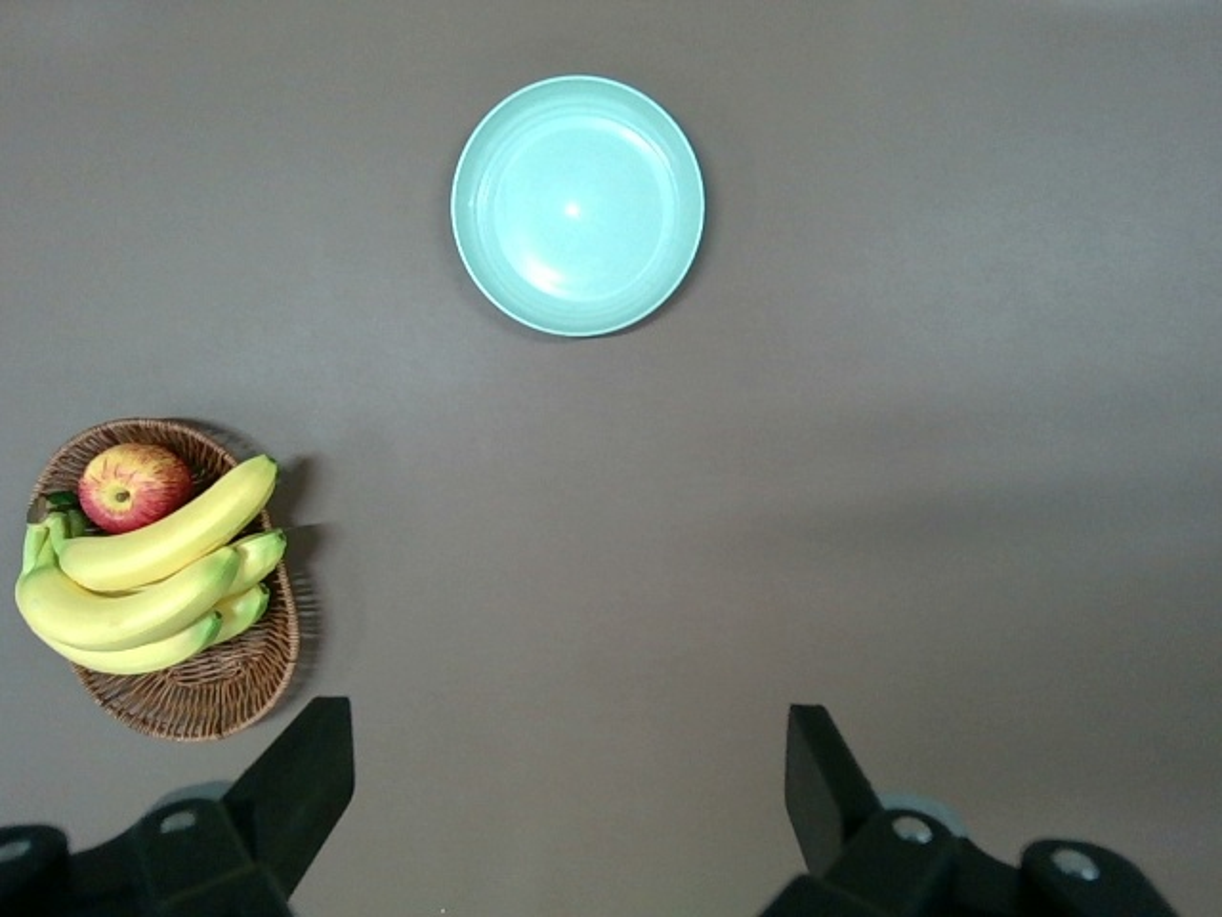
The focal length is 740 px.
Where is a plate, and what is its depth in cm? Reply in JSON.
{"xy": [579, 186], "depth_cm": 59.7}
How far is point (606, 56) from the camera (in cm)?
58.8
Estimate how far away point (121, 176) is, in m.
0.60
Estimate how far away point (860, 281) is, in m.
0.61
